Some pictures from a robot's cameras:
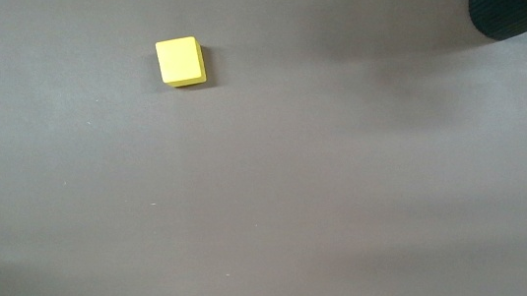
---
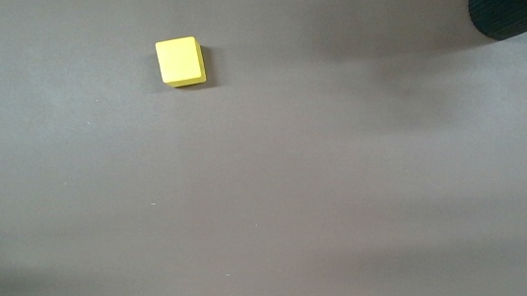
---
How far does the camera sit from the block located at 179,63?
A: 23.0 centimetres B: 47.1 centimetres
B: 47.1 centimetres
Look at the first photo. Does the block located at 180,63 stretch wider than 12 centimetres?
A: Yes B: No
B: No
